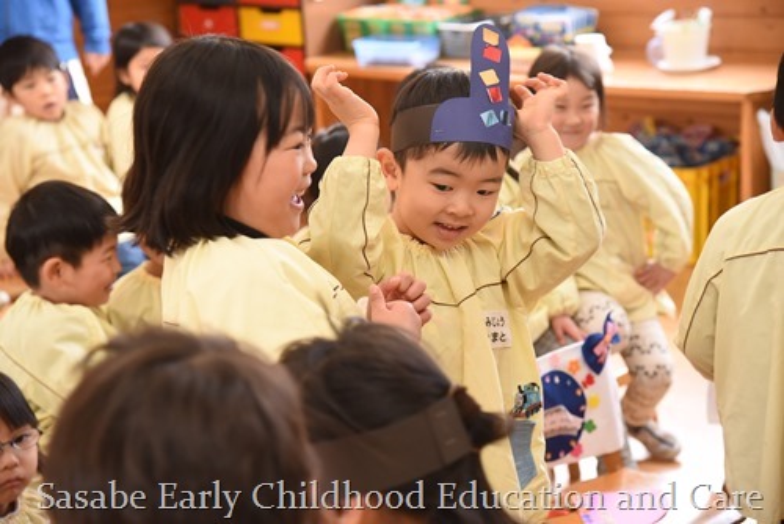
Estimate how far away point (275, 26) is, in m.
5.797
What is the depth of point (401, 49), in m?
5.357
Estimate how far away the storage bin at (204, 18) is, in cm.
609.0
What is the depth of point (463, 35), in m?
5.367
